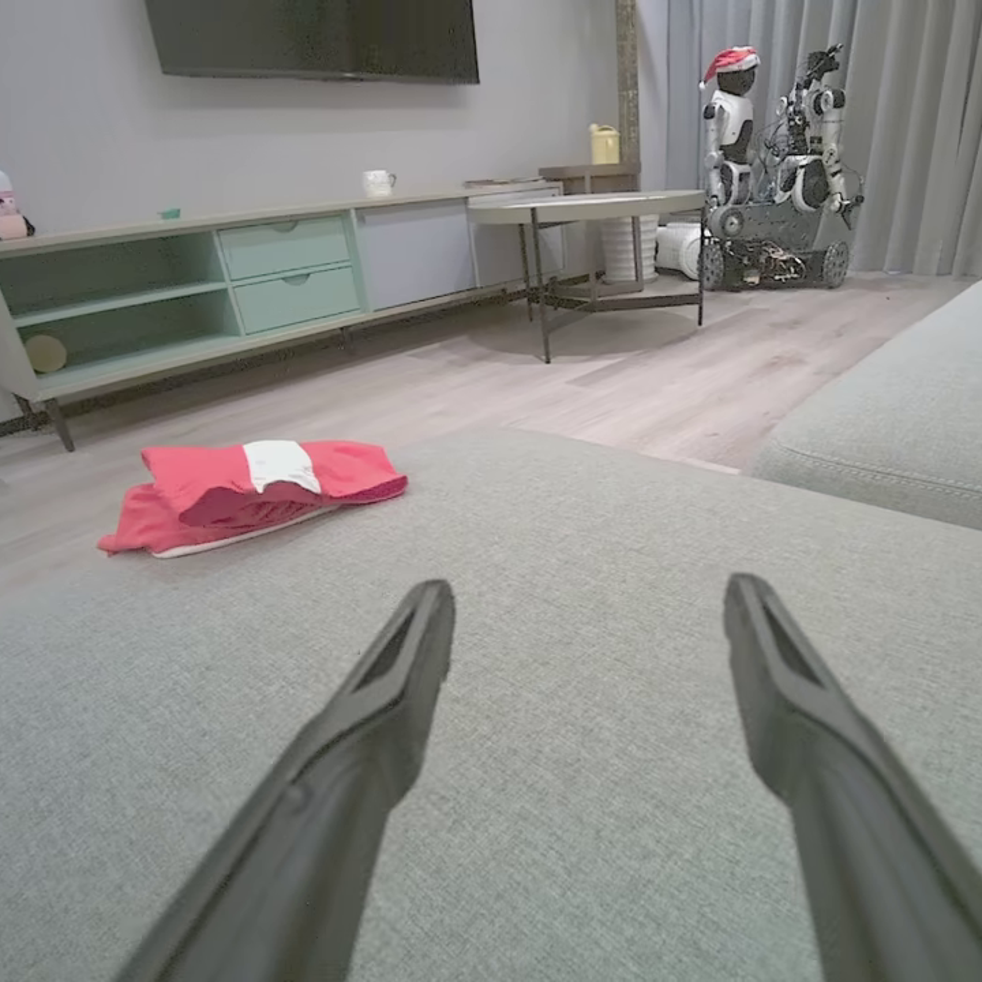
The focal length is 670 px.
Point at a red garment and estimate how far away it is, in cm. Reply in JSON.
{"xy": [229, 493], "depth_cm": 38.5}
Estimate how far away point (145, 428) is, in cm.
184.2
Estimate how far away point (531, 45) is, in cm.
283.9
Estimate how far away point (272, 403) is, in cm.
195.7
